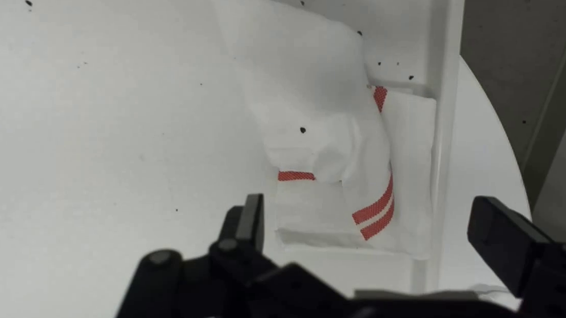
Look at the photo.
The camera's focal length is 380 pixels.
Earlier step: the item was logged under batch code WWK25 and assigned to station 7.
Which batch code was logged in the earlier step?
The batch code logged was WWK25.
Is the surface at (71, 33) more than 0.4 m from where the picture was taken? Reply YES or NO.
NO
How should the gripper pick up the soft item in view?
Pinch a raised fold gently and lift it slowly.
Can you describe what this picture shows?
A crumpled white cloth with red stripes lies against the raised edge of a white surface scattered with dark specks, with black gripper fingers in the foreground.
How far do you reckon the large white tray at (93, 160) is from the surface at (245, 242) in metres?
0.257 m
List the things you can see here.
White cloth with red stripes, white tray, black gripper fingers, dark specks
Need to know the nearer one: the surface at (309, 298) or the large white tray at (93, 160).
The surface at (309, 298)
